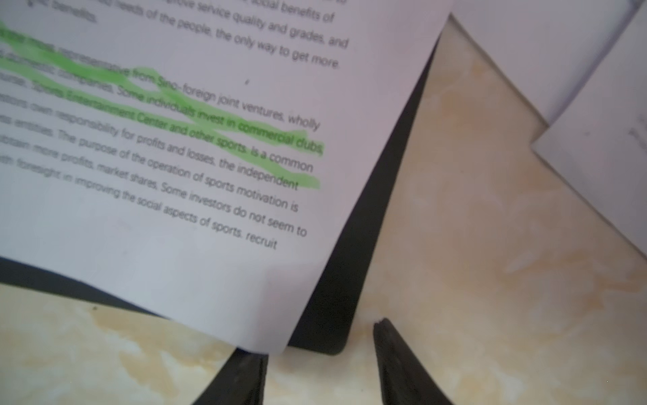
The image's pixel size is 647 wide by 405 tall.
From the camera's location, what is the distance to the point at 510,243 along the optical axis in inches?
4.23

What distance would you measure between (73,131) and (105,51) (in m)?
0.029

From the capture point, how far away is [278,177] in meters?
0.091

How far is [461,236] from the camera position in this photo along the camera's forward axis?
0.343ft

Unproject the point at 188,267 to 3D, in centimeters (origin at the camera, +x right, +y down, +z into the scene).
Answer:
(-5.4, 2.5, 9.3)

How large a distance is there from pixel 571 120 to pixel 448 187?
0.060 m

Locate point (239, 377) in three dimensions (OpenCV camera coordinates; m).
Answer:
(-0.023, 0.047, 0.064)

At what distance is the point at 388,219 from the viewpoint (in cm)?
10.0

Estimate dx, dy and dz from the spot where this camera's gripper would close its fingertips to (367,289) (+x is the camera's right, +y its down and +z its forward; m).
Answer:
(0.022, -0.013, 0.010)

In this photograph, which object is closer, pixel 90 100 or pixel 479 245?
pixel 90 100

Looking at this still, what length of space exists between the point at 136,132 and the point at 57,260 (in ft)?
0.188

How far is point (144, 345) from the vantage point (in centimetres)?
9.8

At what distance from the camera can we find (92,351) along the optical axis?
0.318 ft

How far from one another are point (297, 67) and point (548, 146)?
0.114 m

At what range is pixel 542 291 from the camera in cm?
11.3

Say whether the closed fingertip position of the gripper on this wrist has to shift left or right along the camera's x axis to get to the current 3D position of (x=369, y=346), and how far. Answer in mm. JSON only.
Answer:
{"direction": "right", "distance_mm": 24}

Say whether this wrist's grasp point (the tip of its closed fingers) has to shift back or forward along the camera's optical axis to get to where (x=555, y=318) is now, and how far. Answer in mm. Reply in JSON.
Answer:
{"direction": "forward", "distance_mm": 21}

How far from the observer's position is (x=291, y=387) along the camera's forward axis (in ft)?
0.353

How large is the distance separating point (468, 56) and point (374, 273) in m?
0.094

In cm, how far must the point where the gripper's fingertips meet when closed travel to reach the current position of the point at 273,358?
2.9

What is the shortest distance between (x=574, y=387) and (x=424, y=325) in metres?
0.097

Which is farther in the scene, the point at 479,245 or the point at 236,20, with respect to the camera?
the point at 479,245

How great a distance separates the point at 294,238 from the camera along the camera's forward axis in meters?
0.096

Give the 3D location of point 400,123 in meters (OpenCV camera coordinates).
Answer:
(0.033, -0.031, 0.094)
